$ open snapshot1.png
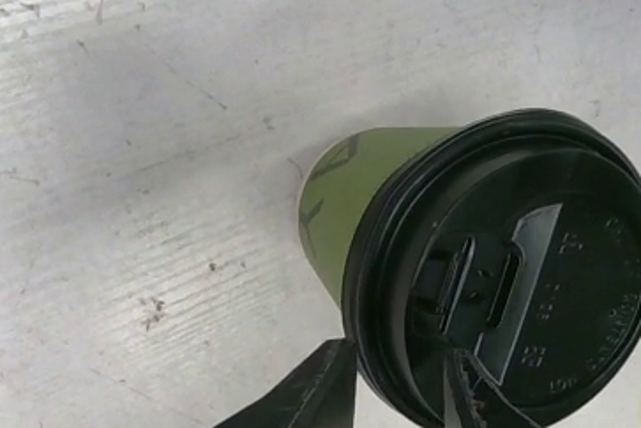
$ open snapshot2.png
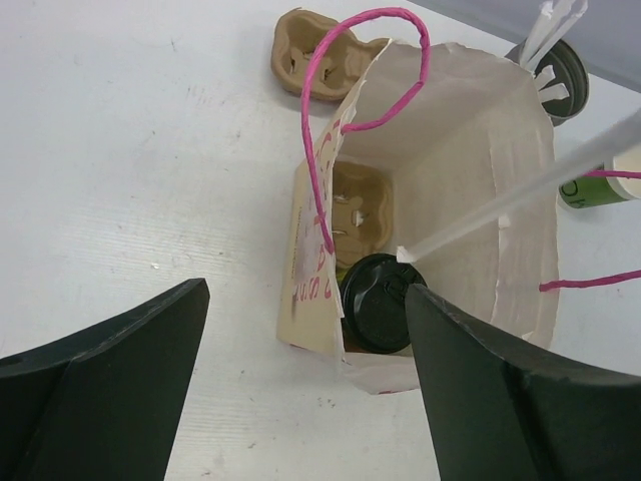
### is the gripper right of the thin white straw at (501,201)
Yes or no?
No.

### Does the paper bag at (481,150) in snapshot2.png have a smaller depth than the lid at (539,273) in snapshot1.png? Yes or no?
No.

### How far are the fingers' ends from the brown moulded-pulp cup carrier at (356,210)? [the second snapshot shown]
367 mm.

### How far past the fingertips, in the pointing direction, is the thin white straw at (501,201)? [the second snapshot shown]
139 mm.

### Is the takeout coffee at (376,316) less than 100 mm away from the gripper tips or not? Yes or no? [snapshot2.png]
No.

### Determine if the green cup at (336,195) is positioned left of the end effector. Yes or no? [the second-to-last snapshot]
Yes.

